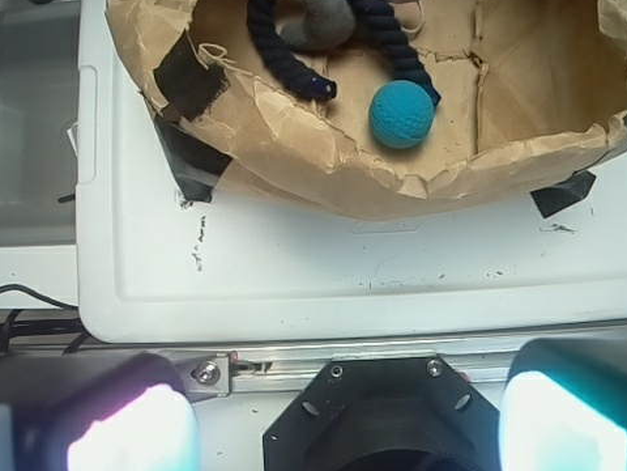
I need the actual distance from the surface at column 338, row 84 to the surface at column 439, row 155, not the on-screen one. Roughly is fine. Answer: 82 mm
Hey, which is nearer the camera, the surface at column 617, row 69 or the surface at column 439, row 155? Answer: the surface at column 617, row 69
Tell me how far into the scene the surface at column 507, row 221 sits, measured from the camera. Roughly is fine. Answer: 273 mm
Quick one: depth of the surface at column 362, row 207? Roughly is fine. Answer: 175 mm
